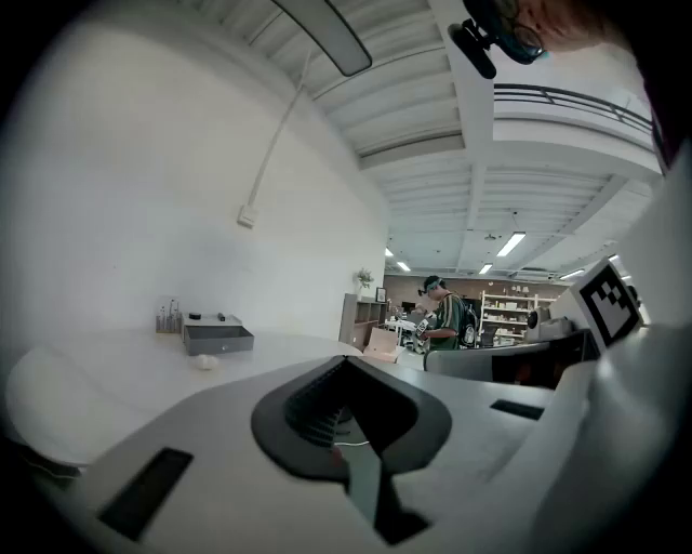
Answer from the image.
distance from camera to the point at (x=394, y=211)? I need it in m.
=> 2.55 meters
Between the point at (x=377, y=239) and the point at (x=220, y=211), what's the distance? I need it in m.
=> 1.72 meters
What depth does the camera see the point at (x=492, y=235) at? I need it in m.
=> 2.30 meters
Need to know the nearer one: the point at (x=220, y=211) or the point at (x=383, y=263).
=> The point at (x=220, y=211)
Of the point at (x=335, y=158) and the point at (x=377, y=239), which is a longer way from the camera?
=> The point at (x=377, y=239)
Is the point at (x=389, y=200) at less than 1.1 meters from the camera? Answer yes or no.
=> No
